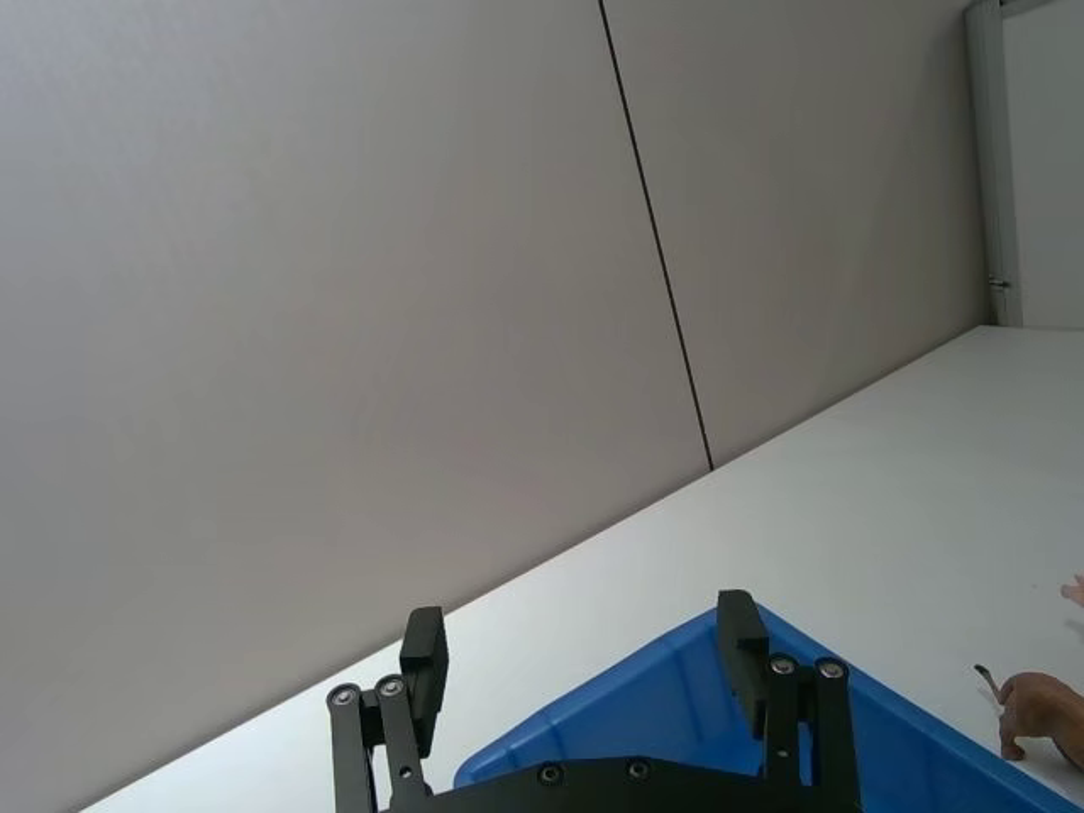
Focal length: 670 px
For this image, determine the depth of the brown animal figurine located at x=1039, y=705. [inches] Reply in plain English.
The brown animal figurine located at x=1039, y=705 is at a depth of 11.3 inches.
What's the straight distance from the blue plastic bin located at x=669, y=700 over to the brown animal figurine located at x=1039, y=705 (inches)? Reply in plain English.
The estimated distance from the brown animal figurine located at x=1039, y=705 to the blue plastic bin located at x=669, y=700 is 6.4 inches.
